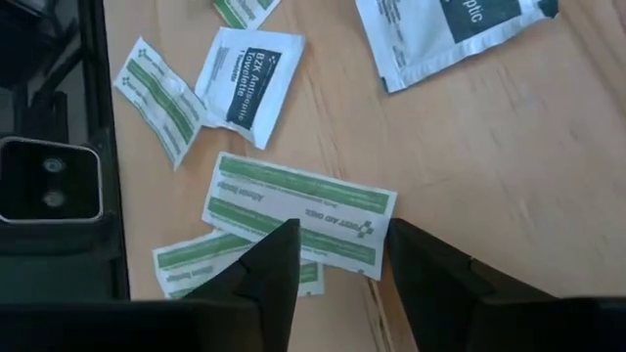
Please verify whether the lens is less than 30 centimetres from the spot at (302, 165). True or false? True.
Estimate the camera's range to the spot at (345, 62). In cm, please. 12.4
What's the camera's distance to the spot at (245, 63) (cm)? 14.5
the depth at the spot at (270, 48) (cm)? 14.0
Which one is more in the foreground, the spot at (346, 79) or the spot at (177, 45)? spot at (346, 79)
how far apart the spot at (346, 79) and the spot at (302, 165)
In cm, please. 3.8
What's the camera depth reading for the spot at (299, 328) (cm)? 12.0
Based on this photo, what's the distance between the spot at (245, 63) and the spot at (345, 62) (cm)? 4.9
